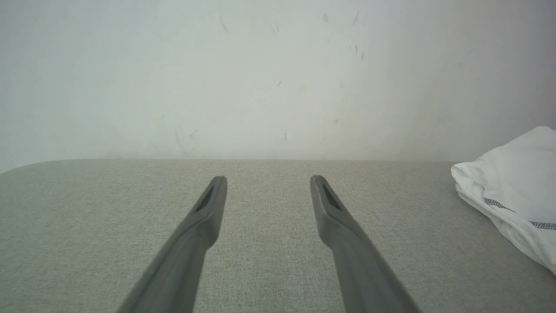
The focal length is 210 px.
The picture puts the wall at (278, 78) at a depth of 0.47 m.
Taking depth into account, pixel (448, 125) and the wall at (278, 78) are 0.51 m apart.
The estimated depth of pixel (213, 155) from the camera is 0.56 m.
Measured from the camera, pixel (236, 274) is 0.19 m away.
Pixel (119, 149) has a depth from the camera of 0.52 m.
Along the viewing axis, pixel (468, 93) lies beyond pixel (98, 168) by 0.19 m.
